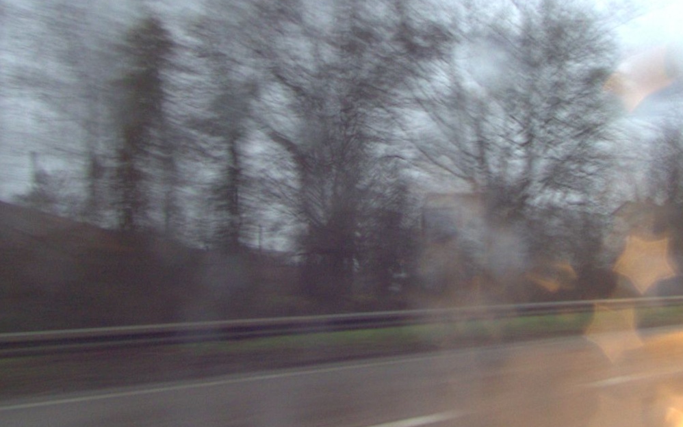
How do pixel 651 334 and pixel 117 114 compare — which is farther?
pixel 651 334

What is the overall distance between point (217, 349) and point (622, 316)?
1360 cm

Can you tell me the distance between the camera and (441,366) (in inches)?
410

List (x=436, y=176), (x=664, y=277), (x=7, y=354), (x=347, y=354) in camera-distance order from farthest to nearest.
(x=664, y=277), (x=436, y=176), (x=347, y=354), (x=7, y=354)

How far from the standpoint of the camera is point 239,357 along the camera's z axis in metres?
10.8

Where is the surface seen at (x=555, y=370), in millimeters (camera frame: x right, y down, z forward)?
(3196, 2265, 10037)

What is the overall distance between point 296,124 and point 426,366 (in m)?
9.26

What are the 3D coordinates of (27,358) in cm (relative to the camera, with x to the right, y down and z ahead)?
(-476, 211, 1019)

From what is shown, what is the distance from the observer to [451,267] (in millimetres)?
19939

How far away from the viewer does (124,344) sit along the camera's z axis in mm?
9808

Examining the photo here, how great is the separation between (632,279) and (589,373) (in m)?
18.7

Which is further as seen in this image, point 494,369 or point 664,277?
point 664,277

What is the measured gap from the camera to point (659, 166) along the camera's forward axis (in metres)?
30.9

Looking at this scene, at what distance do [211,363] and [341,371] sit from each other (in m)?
2.01

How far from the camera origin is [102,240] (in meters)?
15.0

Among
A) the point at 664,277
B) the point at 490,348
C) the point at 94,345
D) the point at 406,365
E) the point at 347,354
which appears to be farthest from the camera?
the point at 664,277

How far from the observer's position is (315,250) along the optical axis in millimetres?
18046

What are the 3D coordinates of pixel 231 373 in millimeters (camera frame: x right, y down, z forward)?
(-1611, 2259, 9815)

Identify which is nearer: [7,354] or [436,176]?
[7,354]

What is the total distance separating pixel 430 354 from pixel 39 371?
6384mm

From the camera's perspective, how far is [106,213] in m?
12.4

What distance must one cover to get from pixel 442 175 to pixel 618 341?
9048mm

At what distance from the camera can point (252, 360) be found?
10.7 metres
